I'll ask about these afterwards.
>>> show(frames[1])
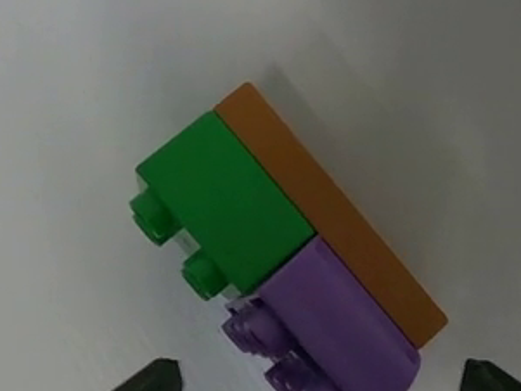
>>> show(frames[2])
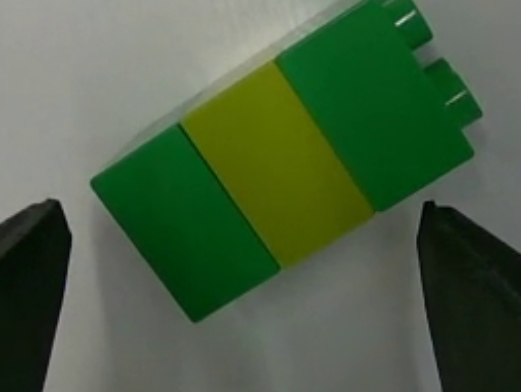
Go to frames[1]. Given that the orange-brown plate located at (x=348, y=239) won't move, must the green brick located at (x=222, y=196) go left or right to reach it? right
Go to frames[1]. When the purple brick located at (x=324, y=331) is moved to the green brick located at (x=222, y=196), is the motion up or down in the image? up
